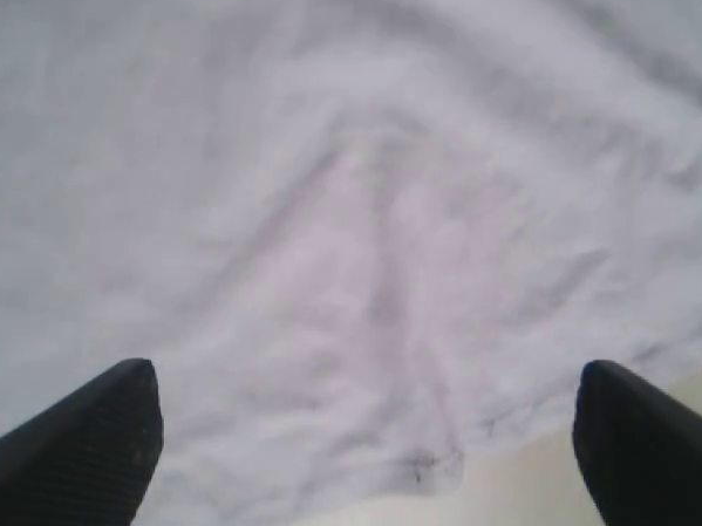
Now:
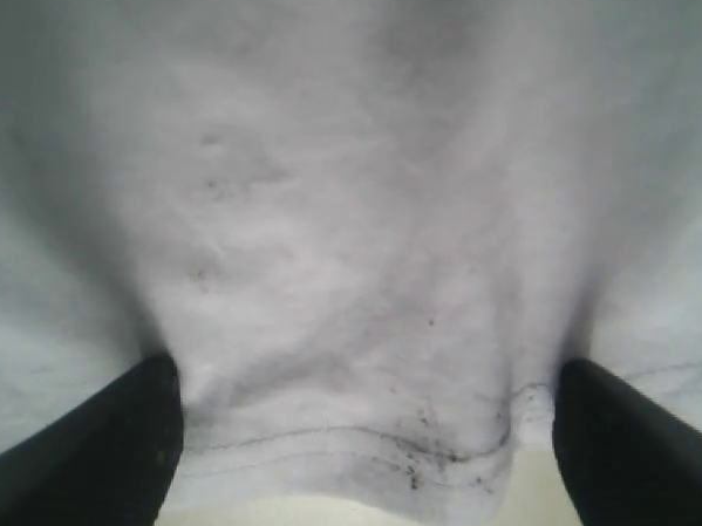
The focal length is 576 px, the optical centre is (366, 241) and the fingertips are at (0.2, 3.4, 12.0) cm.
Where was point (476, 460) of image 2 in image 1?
[443, 460]
